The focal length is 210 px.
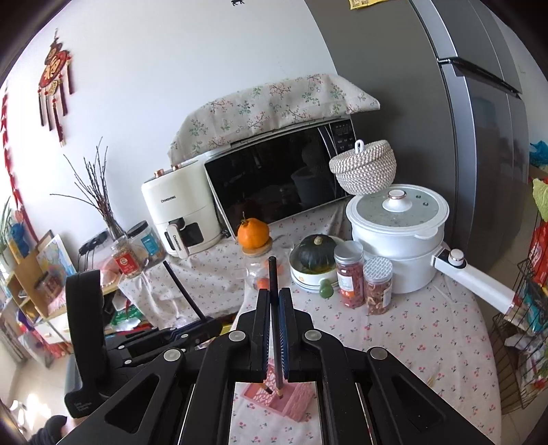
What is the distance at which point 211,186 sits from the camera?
0.558 m

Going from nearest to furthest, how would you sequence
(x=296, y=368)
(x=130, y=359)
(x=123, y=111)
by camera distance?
(x=296, y=368)
(x=130, y=359)
(x=123, y=111)

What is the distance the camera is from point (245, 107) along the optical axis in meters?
0.454

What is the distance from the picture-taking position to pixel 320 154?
56.5cm

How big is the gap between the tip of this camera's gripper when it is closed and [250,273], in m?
0.426

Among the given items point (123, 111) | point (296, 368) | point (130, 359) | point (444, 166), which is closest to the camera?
point (296, 368)

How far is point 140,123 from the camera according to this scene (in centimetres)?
65.2

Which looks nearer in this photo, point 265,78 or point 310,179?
point 310,179

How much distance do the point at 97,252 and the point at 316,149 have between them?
3.674 feet

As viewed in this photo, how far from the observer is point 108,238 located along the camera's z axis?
83.5 centimetres

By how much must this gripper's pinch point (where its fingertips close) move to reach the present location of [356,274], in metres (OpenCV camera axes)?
(0.154, 0.028, 0.255)

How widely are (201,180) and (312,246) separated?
0.419 m

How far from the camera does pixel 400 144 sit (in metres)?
0.571

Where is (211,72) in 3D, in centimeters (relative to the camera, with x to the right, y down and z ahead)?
(-25.9, -68.3, 62.5)

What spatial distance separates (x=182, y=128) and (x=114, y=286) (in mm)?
686

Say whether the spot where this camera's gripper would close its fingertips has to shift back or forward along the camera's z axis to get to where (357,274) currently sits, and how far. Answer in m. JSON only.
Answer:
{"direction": "forward", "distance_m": 0.256}

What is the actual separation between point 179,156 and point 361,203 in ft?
1.456

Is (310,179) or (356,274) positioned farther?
(310,179)

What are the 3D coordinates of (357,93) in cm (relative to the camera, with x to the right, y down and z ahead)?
(22.3, -40.5, 44.6)

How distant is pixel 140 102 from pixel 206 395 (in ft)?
3.307

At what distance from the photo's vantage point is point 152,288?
67.1cm

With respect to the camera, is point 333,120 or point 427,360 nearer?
point 427,360

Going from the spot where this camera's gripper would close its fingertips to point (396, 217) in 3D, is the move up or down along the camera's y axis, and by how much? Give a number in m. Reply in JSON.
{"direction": "up", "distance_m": 0.082}

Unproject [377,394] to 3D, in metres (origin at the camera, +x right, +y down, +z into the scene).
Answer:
(0.032, 0.048, 0.048)

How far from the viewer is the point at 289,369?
0.211 feet

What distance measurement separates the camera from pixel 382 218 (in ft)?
1.234

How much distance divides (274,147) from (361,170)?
244 millimetres
